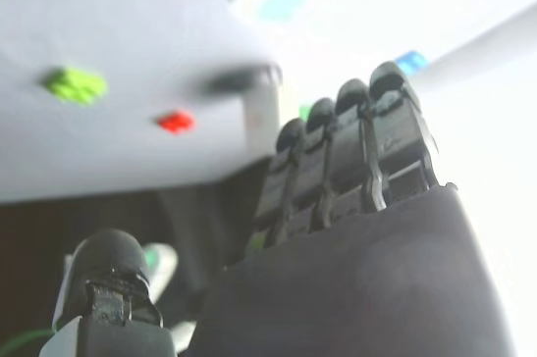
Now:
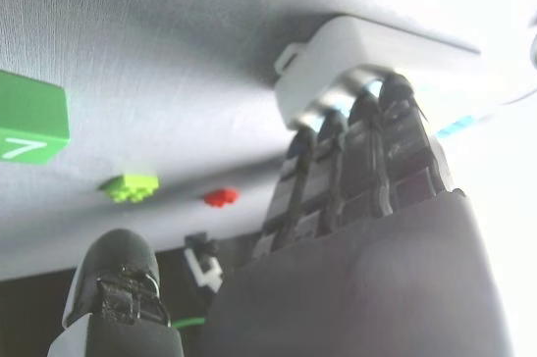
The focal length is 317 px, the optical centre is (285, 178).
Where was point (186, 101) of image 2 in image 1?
out of view
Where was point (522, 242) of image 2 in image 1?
[461, 183]
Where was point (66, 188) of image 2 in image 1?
[4, 81]
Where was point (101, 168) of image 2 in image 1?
[40, 52]
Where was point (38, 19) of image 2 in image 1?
out of view
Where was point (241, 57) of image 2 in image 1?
out of view
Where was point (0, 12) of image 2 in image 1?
out of view
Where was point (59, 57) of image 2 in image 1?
out of view
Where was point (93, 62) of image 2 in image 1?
out of view
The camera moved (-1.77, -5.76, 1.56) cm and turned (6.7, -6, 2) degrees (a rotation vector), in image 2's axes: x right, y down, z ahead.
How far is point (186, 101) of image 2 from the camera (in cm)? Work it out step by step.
Same point in image 1: out of view, so can't triangulate
Depth by eye ~ 23.4 cm
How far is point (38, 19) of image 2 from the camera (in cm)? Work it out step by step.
Same point in image 1: out of view, so can't triangulate
Depth by eye ~ 14.1 cm
